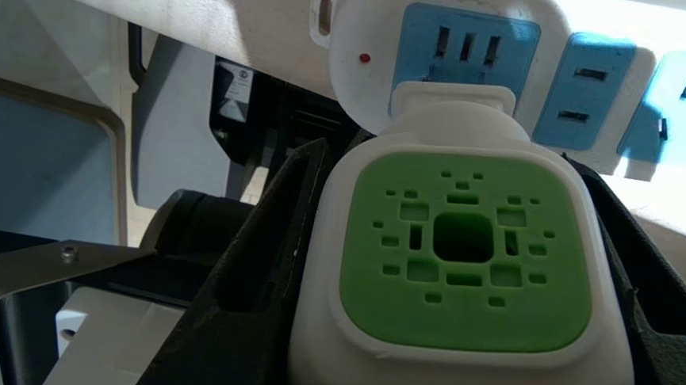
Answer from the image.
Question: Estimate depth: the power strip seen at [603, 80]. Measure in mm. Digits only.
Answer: 147

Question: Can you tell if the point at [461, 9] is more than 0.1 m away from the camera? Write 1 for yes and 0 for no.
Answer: 1

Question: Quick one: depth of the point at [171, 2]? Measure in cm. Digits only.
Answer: 19.7

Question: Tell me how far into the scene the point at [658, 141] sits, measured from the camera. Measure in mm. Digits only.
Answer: 156

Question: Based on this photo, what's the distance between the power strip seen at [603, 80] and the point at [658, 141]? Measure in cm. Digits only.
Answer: 3.1

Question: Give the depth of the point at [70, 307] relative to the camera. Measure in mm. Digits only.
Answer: 348

